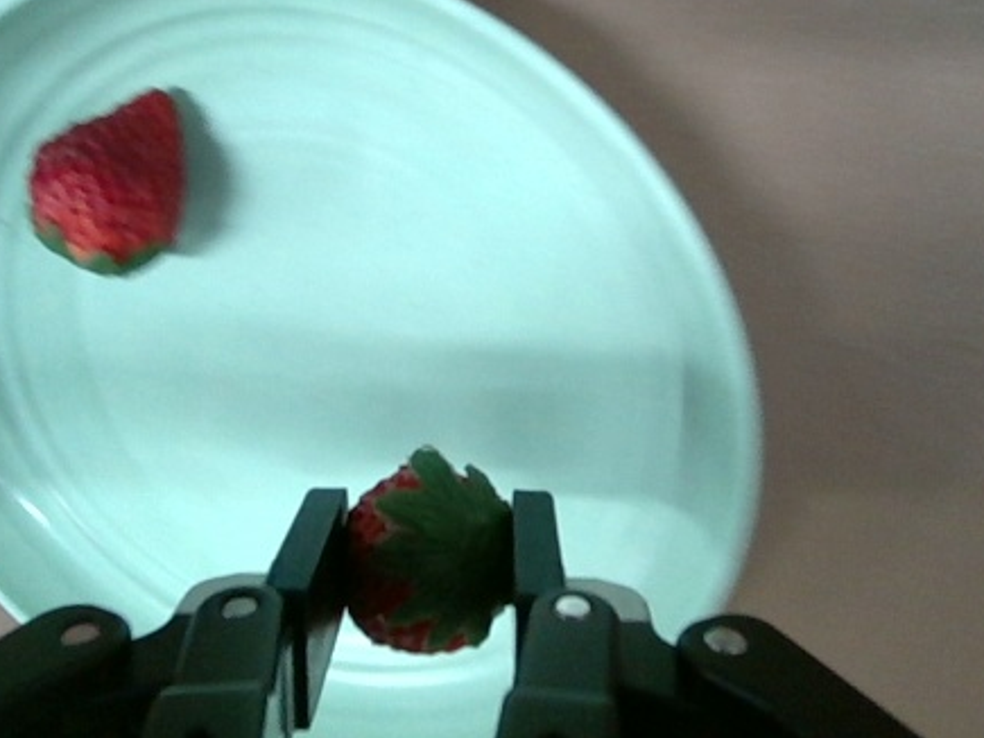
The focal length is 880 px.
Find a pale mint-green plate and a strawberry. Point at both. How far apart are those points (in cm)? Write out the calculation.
Pale mint-green plate: pixel (437, 250), depth ≈ 19.0 cm
Strawberry: pixel (105, 186), depth ≈ 17.5 cm
Difference in the image plane ≈ 6.7 cm
Depth difference = 19.0 - 17.5 = 1.5 cm
Distance = √(difference in the image plane² + depth difference²) = √(6.7² + 1.5²) = 6.9 cm
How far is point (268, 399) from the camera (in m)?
0.21
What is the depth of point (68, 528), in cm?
23.2
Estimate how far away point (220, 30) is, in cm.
17.8
